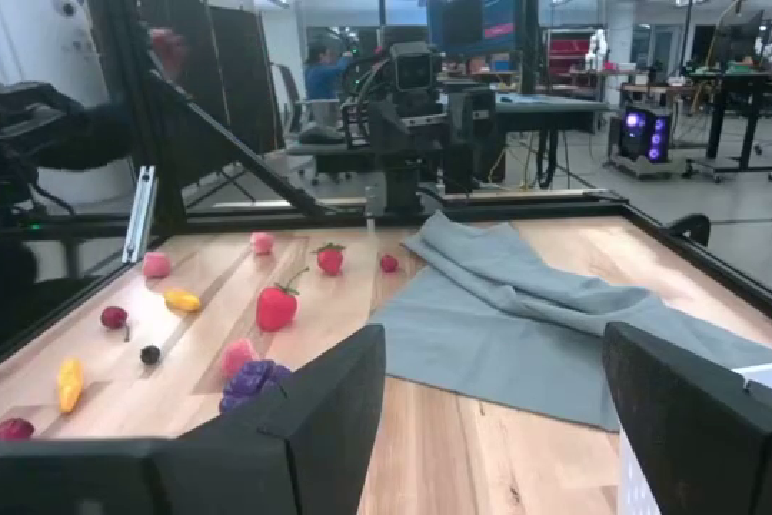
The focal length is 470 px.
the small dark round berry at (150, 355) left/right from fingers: 27.4 centimeters to the left
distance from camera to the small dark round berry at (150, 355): 40.2 centimeters
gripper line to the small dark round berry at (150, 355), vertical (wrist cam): 16.4 centimeters down
